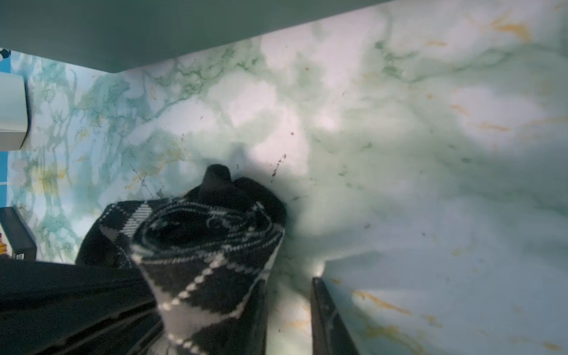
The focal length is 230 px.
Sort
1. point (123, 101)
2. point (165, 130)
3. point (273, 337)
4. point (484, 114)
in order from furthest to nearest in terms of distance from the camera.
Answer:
point (123, 101)
point (165, 130)
point (273, 337)
point (484, 114)

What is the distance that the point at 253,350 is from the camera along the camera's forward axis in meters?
0.068

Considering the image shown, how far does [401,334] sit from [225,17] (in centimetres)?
13.3

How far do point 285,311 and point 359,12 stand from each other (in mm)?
124

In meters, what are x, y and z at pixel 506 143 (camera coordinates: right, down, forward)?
(0.066, -0.010, 0.066)

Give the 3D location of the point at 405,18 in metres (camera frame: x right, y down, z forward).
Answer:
(0.043, -0.053, 0.078)

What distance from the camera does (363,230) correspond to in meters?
0.090

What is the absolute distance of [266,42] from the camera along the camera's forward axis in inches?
4.30

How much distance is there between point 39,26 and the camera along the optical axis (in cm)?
10.4

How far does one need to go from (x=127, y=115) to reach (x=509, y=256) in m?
0.234

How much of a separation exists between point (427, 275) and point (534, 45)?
0.073 metres

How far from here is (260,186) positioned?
0.364 ft

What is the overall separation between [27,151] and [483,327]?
1.672ft

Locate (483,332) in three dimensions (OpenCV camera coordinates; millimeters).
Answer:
(61, 45, 72)

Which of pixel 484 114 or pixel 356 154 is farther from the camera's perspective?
pixel 356 154

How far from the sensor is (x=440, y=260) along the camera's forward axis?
77mm

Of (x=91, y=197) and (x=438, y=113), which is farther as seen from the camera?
(x=91, y=197)

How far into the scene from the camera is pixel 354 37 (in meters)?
0.087

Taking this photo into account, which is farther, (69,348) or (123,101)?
(123,101)

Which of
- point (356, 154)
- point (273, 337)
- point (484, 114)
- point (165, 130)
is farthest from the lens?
point (165, 130)

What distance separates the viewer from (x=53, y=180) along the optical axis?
276 millimetres

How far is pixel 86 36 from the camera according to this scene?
11.3 cm

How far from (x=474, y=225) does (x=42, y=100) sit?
0.447 m
